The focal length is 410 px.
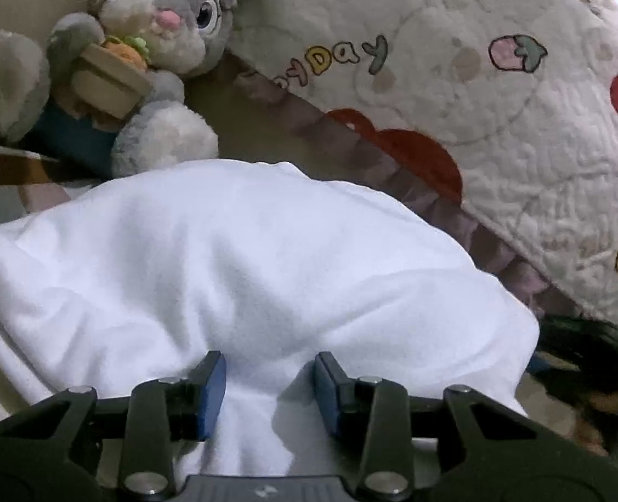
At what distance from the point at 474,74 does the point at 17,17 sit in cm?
57.6

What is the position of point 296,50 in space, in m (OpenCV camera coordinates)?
(-0.010, -0.264, 0.494)

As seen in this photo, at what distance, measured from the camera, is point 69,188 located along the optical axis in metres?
0.42

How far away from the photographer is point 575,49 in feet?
1.31

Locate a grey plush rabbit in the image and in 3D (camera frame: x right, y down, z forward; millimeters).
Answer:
(148,40), at (-171, -238, 387)

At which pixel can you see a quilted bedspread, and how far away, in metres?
(504, 112), 0.430 metres

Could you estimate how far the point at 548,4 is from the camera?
1.326 feet

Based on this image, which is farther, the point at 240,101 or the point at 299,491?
the point at 240,101

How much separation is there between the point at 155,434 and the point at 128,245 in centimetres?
10.3

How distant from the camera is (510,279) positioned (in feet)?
1.49

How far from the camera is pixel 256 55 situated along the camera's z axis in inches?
20.31

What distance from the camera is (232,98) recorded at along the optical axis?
0.54 metres

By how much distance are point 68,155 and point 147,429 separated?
453 mm

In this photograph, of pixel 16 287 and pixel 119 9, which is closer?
pixel 16 287

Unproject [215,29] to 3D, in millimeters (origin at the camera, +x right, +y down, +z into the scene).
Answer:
(-114, -294, 472)

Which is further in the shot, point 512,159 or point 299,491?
point 512,159

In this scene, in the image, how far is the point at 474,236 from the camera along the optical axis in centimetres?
46.7

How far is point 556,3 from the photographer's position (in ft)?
1.32

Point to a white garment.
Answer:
(231, 271)

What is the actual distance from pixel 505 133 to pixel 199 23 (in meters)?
0.39
